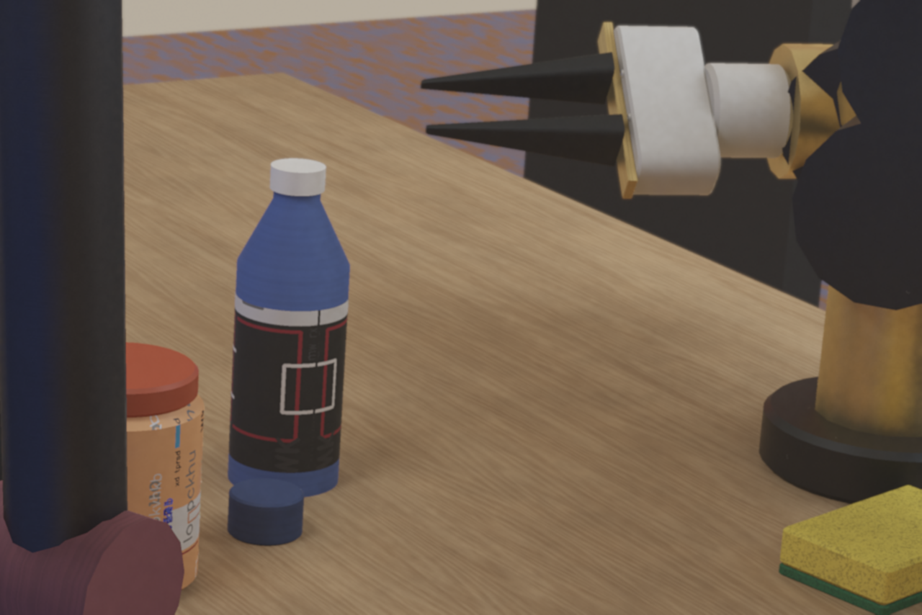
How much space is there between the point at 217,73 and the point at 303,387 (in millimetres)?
4576

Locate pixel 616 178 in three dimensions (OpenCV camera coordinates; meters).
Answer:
(0.235, -0.194, 4.188)

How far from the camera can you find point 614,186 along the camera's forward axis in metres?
4.196

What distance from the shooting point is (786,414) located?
5.320 ft

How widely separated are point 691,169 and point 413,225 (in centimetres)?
43.2

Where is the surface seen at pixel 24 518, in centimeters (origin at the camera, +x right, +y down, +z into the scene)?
(-16.4, 8.0, 104.6)

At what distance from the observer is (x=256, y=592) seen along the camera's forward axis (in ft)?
4.635

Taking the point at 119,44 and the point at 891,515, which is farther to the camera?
the point at 891,515

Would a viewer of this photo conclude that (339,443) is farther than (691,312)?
No

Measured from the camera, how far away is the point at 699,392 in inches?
69.21

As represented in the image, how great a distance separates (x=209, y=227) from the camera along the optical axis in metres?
2.040

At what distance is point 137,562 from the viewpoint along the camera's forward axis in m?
1.056

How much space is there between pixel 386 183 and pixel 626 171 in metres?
0.532

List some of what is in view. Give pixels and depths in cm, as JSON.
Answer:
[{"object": "cylinder", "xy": [265, 512], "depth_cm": 146.4}]

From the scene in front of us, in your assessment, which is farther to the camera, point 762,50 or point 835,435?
point 762,50

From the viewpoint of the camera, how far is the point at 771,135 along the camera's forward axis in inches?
67.49

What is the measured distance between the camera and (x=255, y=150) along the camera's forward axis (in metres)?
2.263

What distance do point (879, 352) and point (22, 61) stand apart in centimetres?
73.0
